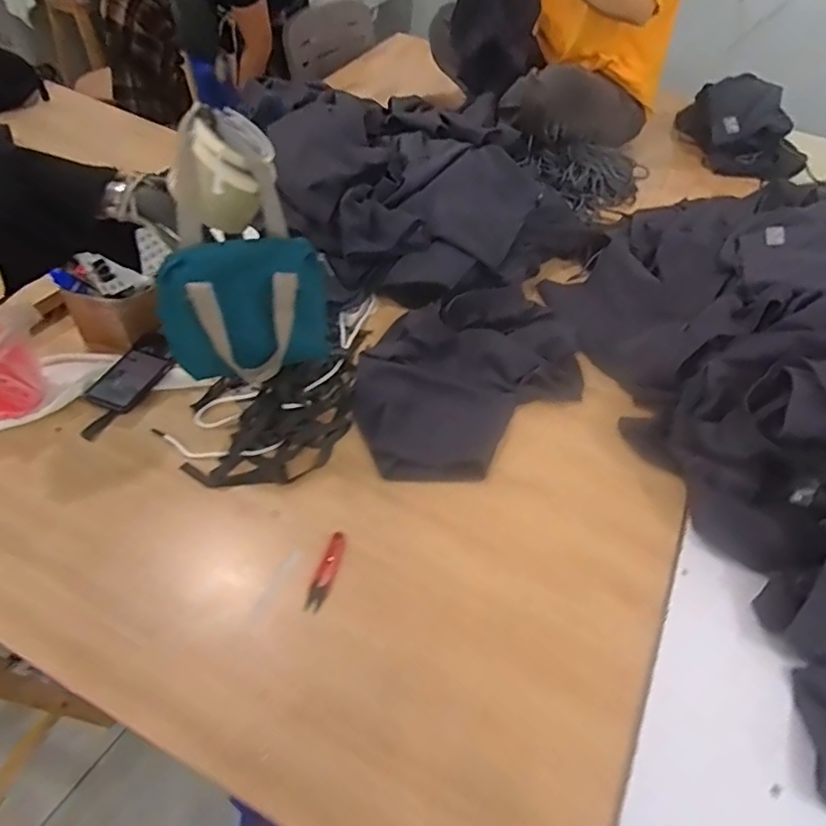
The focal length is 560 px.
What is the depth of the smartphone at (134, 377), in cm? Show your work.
Opposite edges: (107, 410), (165, 355)
Physical size across the line of sight ≈ 12.3 cm
Size in the image = √((165 - 107)² + (410 - 355)²) = 80 px
Depth = focal length × physical size / size in the image = 560 × 12.3 / 80 = 86.1 cm
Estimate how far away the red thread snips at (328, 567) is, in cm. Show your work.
Opposite edges: (342, 533), (310, 611)
Physical size across the line of sight ≈ 10.3 cm
Size in the image = √((342 - 310)² + (611 - 533)²) = 84 px
Depth = focal length × physical size / size in the image = 560 × 10.3 / 84 = 68.7 cm
